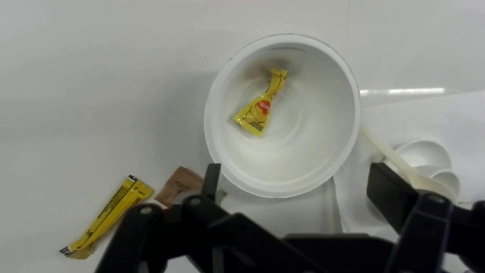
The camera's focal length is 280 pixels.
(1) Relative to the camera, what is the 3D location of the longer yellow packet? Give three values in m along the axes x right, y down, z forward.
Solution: (-0.143, 0.084, 0.292)
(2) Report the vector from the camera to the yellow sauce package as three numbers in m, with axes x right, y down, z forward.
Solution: (0.019, -0.032, 0.297)
